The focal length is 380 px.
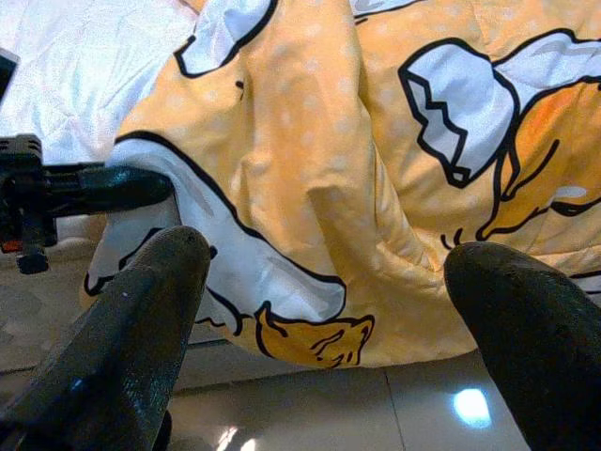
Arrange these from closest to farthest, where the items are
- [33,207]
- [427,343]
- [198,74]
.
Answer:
[33,207] < [198,74] < [427,343]

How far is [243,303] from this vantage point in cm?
33.8

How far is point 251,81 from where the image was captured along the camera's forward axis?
11.17 inches

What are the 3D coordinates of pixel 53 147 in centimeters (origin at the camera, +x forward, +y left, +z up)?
(30.7, 19.9, 6.1)

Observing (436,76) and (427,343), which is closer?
(436,76)

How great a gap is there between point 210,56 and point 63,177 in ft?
0.443

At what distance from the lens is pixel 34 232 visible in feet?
0.740

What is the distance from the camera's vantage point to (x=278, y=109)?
28.2cm

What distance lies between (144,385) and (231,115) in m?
0.247

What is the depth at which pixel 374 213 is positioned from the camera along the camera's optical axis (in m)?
0.294

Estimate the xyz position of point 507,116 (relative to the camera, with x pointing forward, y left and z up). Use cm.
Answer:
(30.4, -16.6, 8.7)

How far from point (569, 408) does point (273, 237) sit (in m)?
0.247

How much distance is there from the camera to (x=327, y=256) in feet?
1.021

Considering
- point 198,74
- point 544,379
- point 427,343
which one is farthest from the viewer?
point 427,343

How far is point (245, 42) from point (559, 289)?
0.273 metres

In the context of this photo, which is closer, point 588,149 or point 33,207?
point 33,207

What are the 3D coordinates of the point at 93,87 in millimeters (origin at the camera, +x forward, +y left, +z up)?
(327, 177, 117)

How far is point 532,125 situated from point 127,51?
1.167 ft

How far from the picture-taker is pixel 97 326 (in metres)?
0.060

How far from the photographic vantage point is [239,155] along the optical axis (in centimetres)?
29.3

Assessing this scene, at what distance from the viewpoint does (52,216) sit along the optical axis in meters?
0.235

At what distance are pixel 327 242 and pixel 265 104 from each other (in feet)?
0.379

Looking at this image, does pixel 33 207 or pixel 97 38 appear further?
pixel 97 38
